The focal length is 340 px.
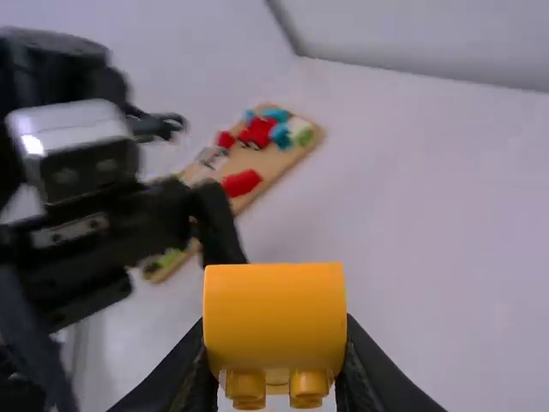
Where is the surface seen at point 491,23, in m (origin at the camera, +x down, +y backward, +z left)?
(-0.215, -0.384, -0.249)

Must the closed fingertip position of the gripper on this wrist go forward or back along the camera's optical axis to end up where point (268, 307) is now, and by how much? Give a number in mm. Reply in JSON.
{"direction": "back", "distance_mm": 24}

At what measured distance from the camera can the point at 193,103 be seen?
775 mm

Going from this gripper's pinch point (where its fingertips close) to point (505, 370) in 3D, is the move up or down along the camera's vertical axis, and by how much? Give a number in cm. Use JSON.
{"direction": "down", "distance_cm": 7.5}

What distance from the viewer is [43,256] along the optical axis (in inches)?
7.07

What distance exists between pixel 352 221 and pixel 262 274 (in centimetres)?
33.3

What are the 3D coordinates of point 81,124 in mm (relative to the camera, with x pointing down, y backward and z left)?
(-37, -143, 83)

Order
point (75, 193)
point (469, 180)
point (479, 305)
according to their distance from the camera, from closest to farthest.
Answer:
point (75, 193) → point (479, 305) → point (469, 180)

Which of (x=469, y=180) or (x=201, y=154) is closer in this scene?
(x=469, y=180)

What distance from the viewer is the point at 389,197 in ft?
1.265

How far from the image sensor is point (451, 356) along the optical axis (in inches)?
9.90

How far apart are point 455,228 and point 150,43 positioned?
67.9cm

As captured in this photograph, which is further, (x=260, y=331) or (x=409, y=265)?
(x=409, y=265)

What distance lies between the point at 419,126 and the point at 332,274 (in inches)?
16.69

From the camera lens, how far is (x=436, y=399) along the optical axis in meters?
0.239

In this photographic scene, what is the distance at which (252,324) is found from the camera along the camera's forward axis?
0.071 meters

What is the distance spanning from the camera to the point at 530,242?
27.3cm

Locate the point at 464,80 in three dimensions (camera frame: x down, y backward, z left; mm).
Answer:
(-184, -473, -268)

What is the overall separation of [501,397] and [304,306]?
0.233 meters

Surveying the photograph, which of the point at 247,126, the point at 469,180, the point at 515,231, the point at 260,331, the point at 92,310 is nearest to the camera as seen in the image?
the point at 260,331

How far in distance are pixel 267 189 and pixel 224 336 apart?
46.6 centimetres

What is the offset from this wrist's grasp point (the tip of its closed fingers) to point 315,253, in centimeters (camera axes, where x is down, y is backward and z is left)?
(1.6, -29.8, -4.5)

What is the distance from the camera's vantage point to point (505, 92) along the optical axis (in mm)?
396

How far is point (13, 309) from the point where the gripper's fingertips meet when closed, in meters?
0.126

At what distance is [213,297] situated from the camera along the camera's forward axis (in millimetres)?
72

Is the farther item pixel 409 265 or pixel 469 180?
pixel 469 180

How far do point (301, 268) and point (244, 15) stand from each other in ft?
2.685
